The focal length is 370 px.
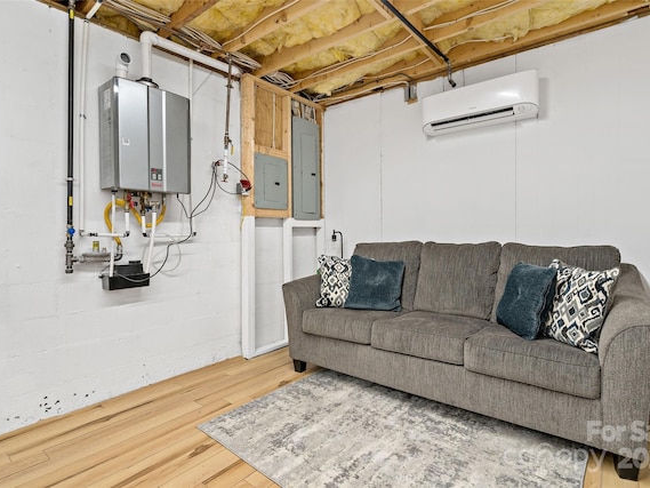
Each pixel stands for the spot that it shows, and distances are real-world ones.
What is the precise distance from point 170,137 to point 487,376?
2.45 meters

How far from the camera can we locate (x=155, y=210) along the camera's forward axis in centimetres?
266

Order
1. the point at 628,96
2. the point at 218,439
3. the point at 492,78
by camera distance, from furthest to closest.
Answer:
the point at 492,78 > the point at 628,96 > the point at 218,439

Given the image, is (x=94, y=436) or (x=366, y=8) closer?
(x=94, y=436)

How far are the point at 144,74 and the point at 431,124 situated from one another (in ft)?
7.14

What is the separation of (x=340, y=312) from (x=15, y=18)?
2623 mm

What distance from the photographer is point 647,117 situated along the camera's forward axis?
92.3 inches

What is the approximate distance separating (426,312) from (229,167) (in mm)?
2034

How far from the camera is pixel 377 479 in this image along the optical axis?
1.62 m

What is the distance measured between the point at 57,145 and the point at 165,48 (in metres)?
1.02

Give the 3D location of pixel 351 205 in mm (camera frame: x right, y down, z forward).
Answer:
(279, -405, 3849)

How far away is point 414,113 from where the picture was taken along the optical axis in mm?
3390

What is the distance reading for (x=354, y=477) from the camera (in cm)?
163

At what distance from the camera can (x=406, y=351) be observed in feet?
7.37

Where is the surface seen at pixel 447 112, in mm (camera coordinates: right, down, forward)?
(978, -1048, 2911)

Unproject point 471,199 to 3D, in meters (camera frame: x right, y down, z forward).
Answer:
(1.23, -0.37, 3.06)

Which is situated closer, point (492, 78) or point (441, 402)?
point (441, 402)

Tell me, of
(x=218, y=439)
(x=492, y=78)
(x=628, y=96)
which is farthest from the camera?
(x=492, y=78)

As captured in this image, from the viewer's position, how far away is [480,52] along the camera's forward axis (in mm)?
2887

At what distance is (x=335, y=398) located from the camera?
2.40 metres

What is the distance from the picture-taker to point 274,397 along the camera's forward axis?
8.00 feet

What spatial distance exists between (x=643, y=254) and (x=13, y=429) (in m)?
3.97

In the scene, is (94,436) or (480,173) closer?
(94,436)
